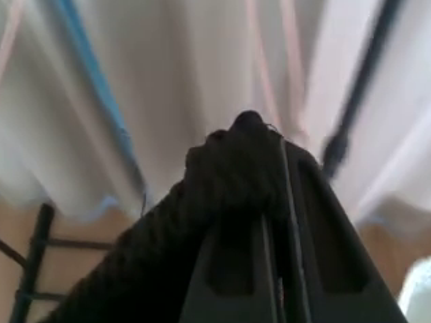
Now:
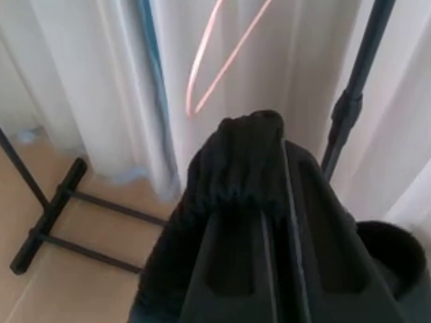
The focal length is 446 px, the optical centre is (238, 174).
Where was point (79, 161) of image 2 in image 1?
[45, 207]
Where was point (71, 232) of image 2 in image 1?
[57, 283]
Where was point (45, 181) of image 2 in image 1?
[14, 239]
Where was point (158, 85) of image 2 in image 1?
[116, 128]
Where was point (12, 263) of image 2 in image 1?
out of view
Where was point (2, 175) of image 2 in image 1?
out of view
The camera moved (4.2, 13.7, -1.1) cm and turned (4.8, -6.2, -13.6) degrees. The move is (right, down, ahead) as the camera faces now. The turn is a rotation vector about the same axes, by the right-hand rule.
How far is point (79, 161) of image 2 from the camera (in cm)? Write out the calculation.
Match in image 1: (45, 207)
Lens distortion: small
Without the rotation = (45, 207) rotated by (-4.8, 6.2, 13.6) degrees = (92, 203)
Shift in y = 203 - 161 = 42 px
Pixels from centre = 203 - 174 = 29 px
Depth = (focal length · move down - pixels from centre · move ahead) / shift = (446 · 13.7 - 29 · (-1.1)) / 42 = (6110.2 - (-31.9)) / 42 = 6142.1 / 42 = 146.2 cm
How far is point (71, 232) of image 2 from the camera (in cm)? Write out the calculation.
Match in image 1: (57, 283)
Lens distortion: small
Without the rotation = (57, 283) rotated by (-4.8, 6.2, 13.6) degrees = (84, 278)
Shift in y = 278 - 232 = 46 px
Pixels from centre = 278 - 174 = 104 px
Depth = (focal length · move down - pixels from centre · move ahead) / shift = (446 · 13.7 - 104 · (-1.1)) / 46 = (6110.2 - (-114.4)) / 46 = 6224.6 / 46 = 135.3 cm
